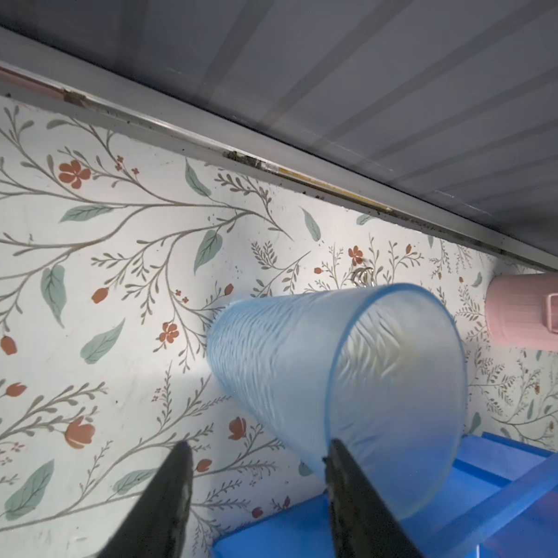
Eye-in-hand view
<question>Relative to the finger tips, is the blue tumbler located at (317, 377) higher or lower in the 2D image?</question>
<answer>higher</answer>
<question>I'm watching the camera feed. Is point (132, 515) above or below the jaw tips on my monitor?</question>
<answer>below</answer>
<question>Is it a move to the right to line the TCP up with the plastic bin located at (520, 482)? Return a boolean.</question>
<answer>true</answer>
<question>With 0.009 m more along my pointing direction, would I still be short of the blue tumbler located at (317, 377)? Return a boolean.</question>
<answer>true</answer>
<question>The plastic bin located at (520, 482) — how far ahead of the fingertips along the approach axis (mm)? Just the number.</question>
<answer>97</answer>
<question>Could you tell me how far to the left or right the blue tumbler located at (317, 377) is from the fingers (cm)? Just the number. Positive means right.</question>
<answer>2.2</answer>
